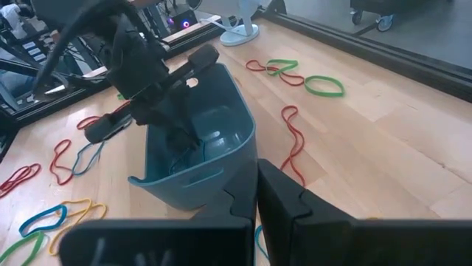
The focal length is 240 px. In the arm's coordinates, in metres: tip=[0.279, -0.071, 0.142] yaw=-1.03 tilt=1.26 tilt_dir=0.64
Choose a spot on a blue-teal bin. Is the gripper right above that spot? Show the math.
Blue-teal bin: pixel (220, 133)
Where the gripper would land: below the picture
Offset right in the picture ≈ -0.076 m
Offset up in the picture ≈ 0.210 m
Picture right, in the arm's axes = (cos(yaw), sin(yaw)) = (cos(-1.03), sin(-1.03)) = (0.515, -0.857)
Picture up, in the arm's axes = (-sin(yaw), cos(yaw)) = (0.857, 0.515)
Move = offset right * picture right + offset up * picture up = -0.076 * (0.515, -0.857) + 0.210 * (0.857, 0.515) = (0.141, 0.173) m
Target = tip + move = (0.279, -0.071) + (0.141, 0.173) = (0.420, 0.102) m
Distance to move = sqrt(0.141^2 + 0.173^2) = 0.223 m
Lined up (within 0.02 m)? 0.223 >= 0.02, so no
